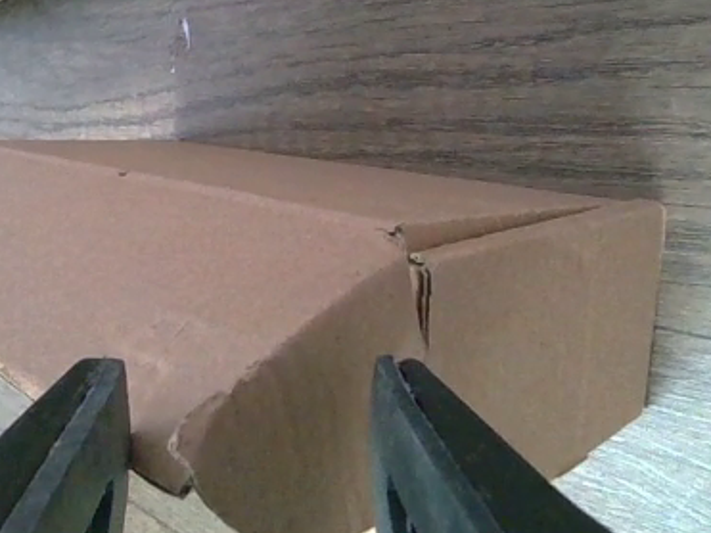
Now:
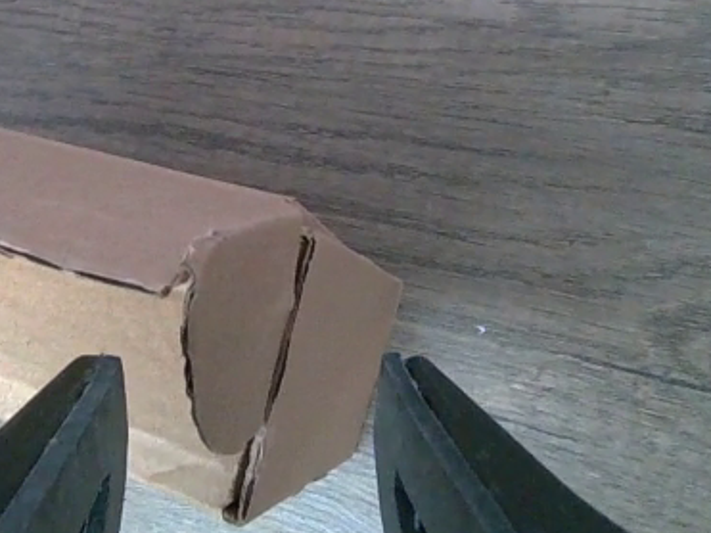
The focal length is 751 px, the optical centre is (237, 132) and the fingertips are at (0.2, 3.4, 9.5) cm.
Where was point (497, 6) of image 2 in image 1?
out of view
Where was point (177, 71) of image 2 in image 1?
[355, 12]
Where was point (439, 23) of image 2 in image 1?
out of view
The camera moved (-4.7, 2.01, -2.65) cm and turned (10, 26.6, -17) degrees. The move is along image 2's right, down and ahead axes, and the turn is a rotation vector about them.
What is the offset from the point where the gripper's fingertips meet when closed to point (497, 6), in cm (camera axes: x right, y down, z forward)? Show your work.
Match in image 1: out of view, so can't triangulate
Estimated depth ≈ 21.9 cm
Right of the camera = (x - centre x) × depth / focal length = (497 - 237) × 21.9 / 751 = 7.6 cm
Down from the camera = (y - centre y) × depth / focal length = (6 - 132) × 21.9 / 751 = -3.7 cm
From the fingertips = (right, down, depth) - fingertips = (7.6, -3.7, 21.9) - (0.2, 3.4, 9.5) = (7.4, -7.1, 12.4) cm
If I closed now, would that point be between the fingertips? no
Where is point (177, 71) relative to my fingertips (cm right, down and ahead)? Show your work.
Match in image 1: (355, 12)
Lens distortion: small
With the camera's turn undone = (355, 12) rotated by (-10, -26.6, 17) degrees = (14, 130)
Shift in x = 14 - 177 = -163 px
Pixels from centre = 14 - 237 = -223 px
Depth = (focal length × move right - pixels from centre × move ahead) / shift = (751 × (-4.7) - (-223) × (-2.65)) / (-163) = (-3529.7 - 590.95) / (-163) = -4120.65 / (-163) = 25.3 cm
Right of the camera = (x - centre x) × depth / focal length = (177 - 237) × 25.3 / 751 = -2.0 cm
Down from the camera = (y - centre y) × depth / focal length = (71 - 132) × 25.3 / 751 = -2.1 cm
From the fingertips = (right, down, depth) - fingertips = (-2.0, -2.1, 25.3) - (0.2, 3.4, 9.5) = (-2.2, -5.5, 15.8) cm
If I closed now, would that point be between the fingertips? no
